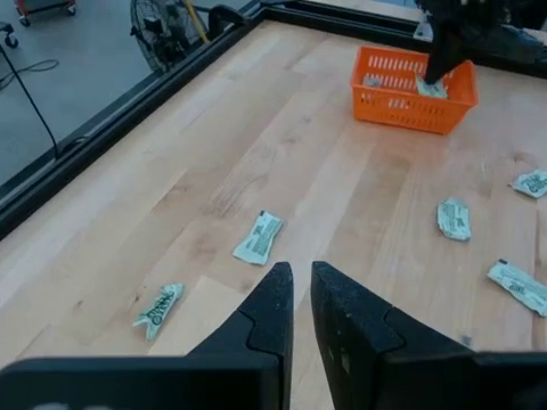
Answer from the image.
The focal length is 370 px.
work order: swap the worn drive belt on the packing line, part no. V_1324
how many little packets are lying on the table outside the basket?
five packets
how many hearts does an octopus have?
an octopus has three hearts.
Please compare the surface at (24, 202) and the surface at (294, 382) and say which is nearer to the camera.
The surface at (294, 382).
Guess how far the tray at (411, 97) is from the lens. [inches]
Around 17.5 inches.
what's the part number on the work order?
part no. V_1324
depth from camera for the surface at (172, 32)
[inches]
Around 66.3 inches.
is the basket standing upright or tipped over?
the basket is standing upright.
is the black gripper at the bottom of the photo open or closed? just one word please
open
